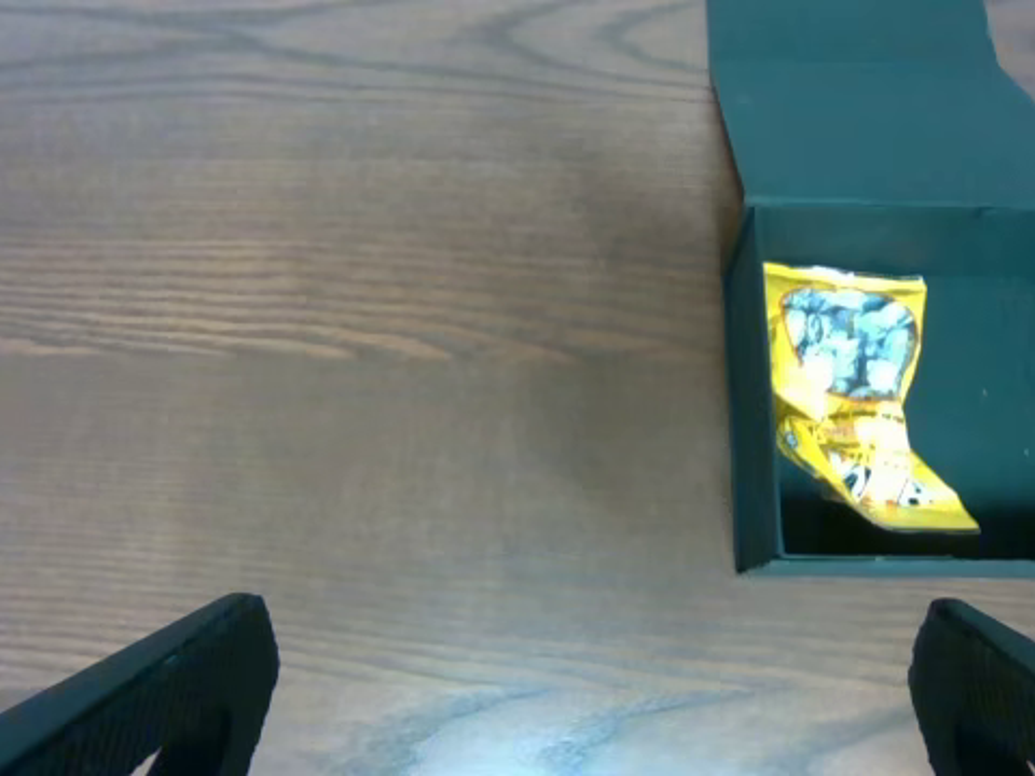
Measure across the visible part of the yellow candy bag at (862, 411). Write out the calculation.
Real size ≈ 14.5 cm
Edges: (831, 269), (887, 526)
Size in pixels = √((887 - 831)² + (526 - 269)²) = 263 px
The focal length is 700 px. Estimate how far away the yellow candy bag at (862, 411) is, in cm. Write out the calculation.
Distance = focal length · real size / size in pixels = 700 · 14.5 / 263 = 38.6 cm
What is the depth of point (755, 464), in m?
0.346
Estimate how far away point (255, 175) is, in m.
0.465
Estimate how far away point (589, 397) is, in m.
0.410
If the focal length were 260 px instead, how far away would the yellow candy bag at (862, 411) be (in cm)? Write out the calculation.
Distance = focal length · real size / size in pixels = 260 · 14.5 / 263 = 14.3 cm
